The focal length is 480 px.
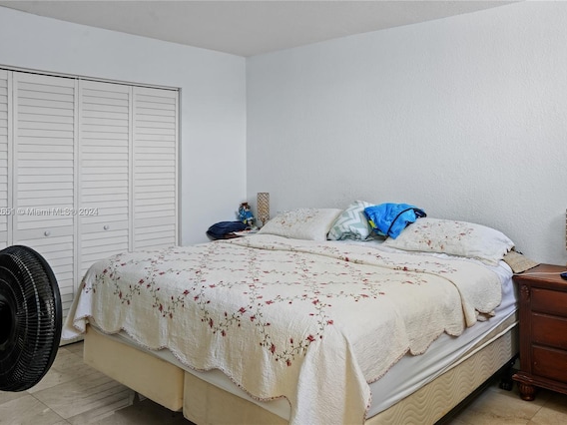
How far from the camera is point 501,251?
9.10 feet

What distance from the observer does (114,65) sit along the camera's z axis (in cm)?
377

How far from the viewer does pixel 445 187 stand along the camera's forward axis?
3.35m

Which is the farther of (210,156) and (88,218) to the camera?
(210,156)

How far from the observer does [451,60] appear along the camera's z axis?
3.29 metres

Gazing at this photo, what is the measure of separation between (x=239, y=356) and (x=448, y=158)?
2.19 m

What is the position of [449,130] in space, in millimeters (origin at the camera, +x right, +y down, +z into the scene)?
(1148, -569, 3320)

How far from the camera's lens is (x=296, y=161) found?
14.1 feet

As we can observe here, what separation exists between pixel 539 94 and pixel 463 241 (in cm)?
103

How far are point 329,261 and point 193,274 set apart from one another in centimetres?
78

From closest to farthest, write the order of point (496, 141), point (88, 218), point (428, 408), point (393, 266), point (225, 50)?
point (428, 408) < point (393, 266) < point (496, 141) < point (88, 218) < point (225, 50)

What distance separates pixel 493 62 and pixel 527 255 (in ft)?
4.12

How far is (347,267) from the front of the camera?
8.24 ft

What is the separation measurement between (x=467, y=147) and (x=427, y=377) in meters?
1.79

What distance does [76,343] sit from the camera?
11.8 ft

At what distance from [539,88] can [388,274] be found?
1.60m

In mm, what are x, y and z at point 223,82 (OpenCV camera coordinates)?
(-560, -1210, 4514)

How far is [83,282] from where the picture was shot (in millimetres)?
2682

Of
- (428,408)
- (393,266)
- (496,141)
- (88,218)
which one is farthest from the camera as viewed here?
(88,218)

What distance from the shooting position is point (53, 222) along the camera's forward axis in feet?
11.6

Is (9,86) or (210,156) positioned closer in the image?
(9,86)

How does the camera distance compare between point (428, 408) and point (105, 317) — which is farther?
point (105, 317)

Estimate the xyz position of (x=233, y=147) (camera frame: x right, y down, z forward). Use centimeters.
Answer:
(-48, -62, 464)
